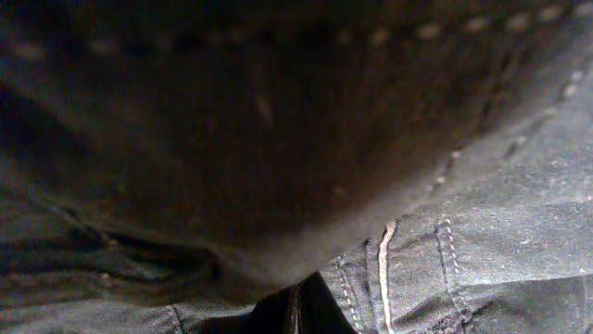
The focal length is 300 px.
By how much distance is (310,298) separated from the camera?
0.221ft
